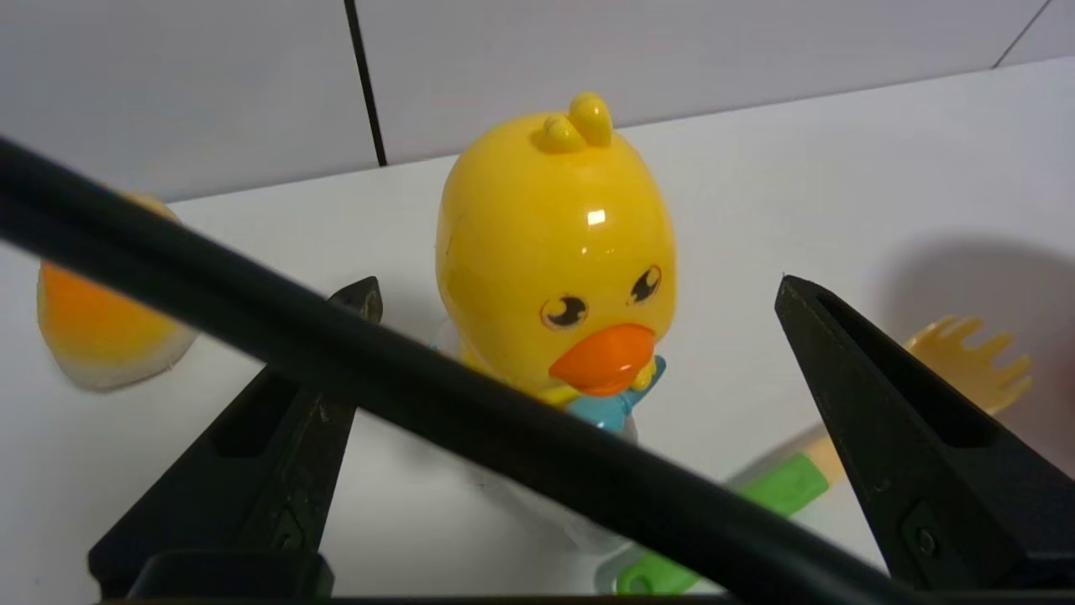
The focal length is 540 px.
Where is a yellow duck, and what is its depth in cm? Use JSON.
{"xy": [554, 223], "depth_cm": 9.4}
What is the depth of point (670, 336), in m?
0.222
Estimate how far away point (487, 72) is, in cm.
25.3
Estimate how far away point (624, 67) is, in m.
0.274
